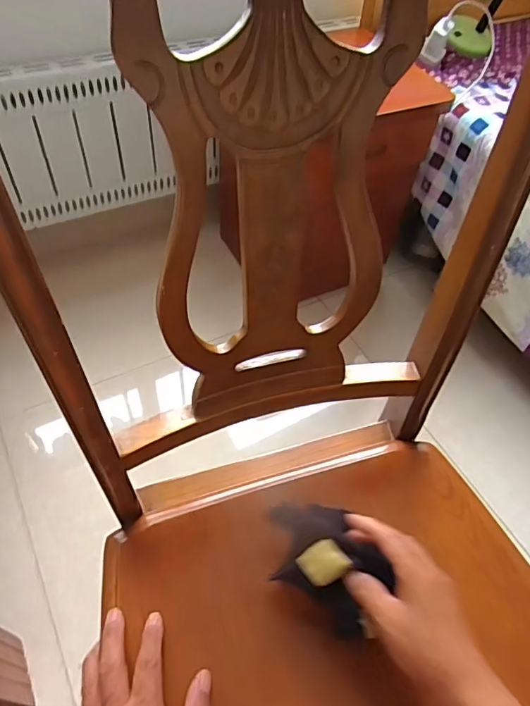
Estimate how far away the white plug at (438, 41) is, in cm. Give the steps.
Edges: (448, 16), (428, 65)
Physical size ~ 11.8 cm
Size in the image = sqrt((448 - 428)**2 + (65 - 16)**2) = 53 px
Focal length ~ 510 px
Depth = focal length * physical size / size in the image = 510 * 11.8 / 53 = 113.5 cm
